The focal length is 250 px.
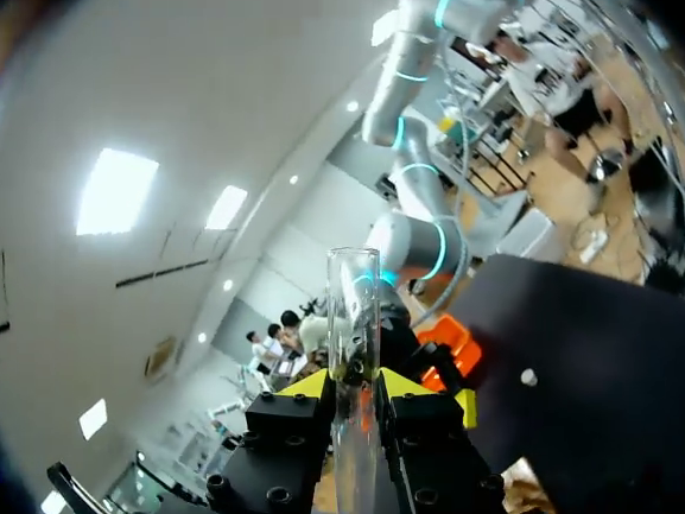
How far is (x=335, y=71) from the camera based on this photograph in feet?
9.53

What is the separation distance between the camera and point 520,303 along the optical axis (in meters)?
0.42

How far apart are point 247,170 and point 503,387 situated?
3271 mm

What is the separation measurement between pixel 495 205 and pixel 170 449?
227.26 inches

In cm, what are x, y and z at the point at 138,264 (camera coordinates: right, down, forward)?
(-196.4, 1.9, 183.7)

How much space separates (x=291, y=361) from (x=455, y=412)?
2.98 m

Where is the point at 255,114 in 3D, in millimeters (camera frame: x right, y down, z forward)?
(-919, -1520, 2252)

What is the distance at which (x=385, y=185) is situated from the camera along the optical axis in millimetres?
5080

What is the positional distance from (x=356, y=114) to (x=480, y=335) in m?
5.54

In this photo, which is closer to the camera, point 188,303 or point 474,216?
point 474,216

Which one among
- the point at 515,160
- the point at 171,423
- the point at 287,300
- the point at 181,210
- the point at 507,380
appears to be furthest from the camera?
the point at 287,300

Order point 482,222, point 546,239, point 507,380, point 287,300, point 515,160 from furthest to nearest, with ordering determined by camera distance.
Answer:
point 287,300 > point 515,160 > point 482,222 > point 546,239 > point 507,380

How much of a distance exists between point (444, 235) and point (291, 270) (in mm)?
5088

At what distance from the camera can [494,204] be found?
2.12 metres

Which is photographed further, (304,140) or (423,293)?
(304,140)

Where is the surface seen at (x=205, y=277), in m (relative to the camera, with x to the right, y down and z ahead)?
(-2.186, 0.286, 3.611)

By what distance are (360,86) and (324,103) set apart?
0.94 meters

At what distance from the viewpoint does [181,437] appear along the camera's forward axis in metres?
2.89

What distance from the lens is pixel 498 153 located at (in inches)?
77.24

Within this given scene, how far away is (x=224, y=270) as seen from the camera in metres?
3.98

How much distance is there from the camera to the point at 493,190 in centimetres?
256.2

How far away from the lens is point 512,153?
2802 mm
